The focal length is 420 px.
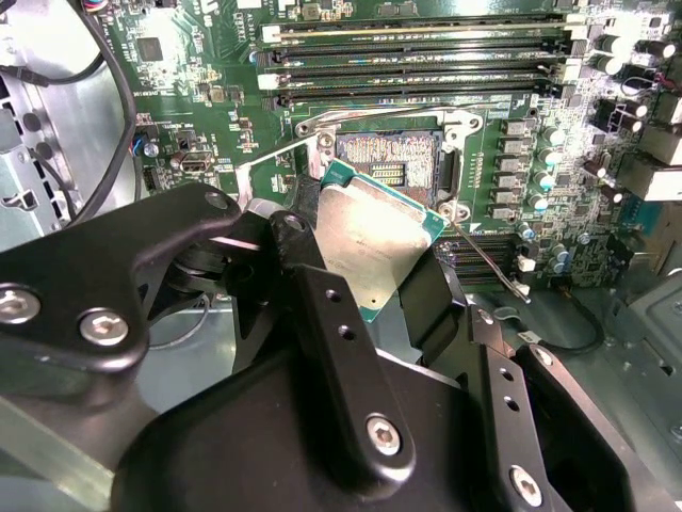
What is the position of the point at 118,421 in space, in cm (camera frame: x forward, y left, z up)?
(6.0, 3.2, -2.4)

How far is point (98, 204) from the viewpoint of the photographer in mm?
198

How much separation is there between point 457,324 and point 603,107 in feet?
0.598

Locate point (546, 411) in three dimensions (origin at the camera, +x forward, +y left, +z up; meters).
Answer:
(0.102, -0.050, -0.038)

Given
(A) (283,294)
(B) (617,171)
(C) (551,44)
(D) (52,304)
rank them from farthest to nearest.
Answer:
(B) (617,171) → (C) (551,44) → (A) (283,294) → (D) (52,304)

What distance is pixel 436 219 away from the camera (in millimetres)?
141

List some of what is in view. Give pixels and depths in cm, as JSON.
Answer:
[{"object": "motherboard", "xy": [203, 64], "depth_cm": 21.5}]

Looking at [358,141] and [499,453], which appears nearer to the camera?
[499,453]

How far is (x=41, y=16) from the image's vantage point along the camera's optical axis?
0.213 metres

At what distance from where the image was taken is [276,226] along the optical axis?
115 mm

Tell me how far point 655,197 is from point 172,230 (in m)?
0.249

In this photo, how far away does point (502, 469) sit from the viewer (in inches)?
2.72

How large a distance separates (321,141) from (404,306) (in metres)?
0.120

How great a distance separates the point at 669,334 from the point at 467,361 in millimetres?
182

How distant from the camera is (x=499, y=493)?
6.5 cm

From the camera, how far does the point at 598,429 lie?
0.092m

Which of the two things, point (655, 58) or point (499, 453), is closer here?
point (499, 453)

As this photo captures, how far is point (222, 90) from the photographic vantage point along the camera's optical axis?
22.1cm
